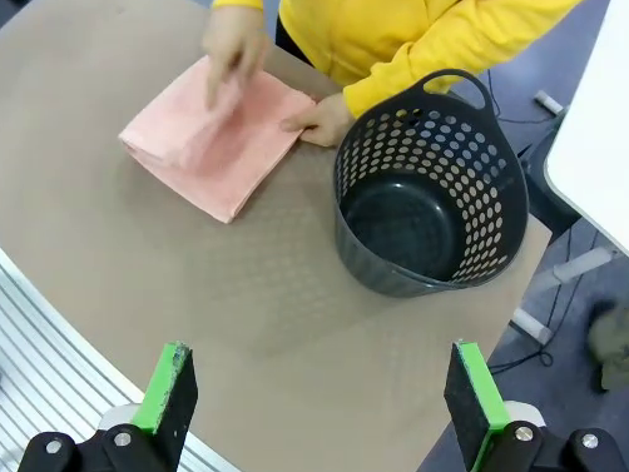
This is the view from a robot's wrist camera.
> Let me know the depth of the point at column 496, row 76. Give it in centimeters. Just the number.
191.6
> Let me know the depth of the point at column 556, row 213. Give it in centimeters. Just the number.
127.4
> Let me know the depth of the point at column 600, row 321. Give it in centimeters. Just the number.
145.8
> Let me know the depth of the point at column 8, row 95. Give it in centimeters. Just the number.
73.0
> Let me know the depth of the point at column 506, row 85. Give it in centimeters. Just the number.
190.3
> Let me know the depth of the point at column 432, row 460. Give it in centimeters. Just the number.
141.1
